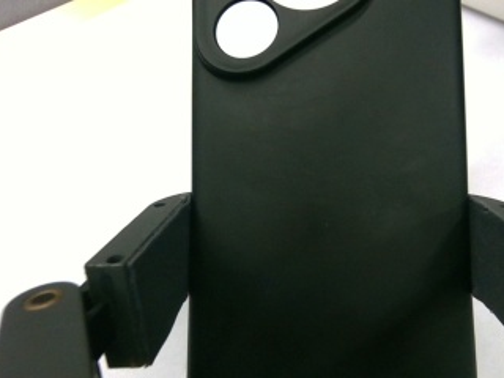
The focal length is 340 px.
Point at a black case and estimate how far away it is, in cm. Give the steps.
Pixel: (329, 287)
Endpoints: (194, 189), (465, 189)
Span in pixels = 465 - 194 = 271 px
Physical span ≈ 6.8 cm
Distance = focal length * physical span / span in pixels = 340 * 6.8 / 271 = 8.5 cm
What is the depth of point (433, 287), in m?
0.085
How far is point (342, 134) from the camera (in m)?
0.085
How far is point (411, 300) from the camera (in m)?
0.085
